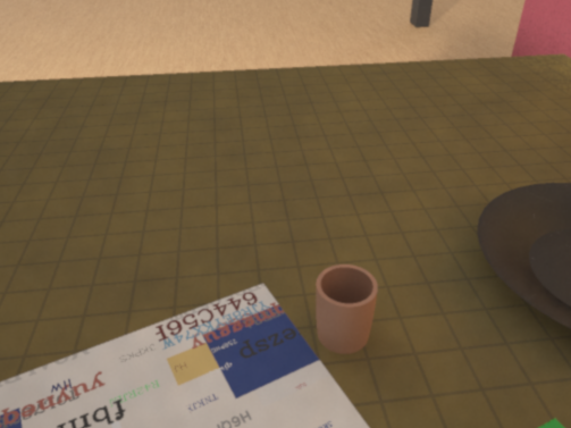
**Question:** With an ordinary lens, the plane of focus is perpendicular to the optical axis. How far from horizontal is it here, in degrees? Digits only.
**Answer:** 54

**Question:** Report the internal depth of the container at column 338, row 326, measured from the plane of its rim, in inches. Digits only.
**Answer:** 1.4

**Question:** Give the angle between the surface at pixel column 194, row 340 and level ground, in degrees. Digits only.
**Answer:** 0

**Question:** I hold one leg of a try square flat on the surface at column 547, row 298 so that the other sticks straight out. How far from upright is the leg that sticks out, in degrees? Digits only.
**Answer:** 26

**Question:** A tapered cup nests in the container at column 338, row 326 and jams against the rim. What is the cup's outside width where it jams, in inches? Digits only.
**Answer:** 1.1

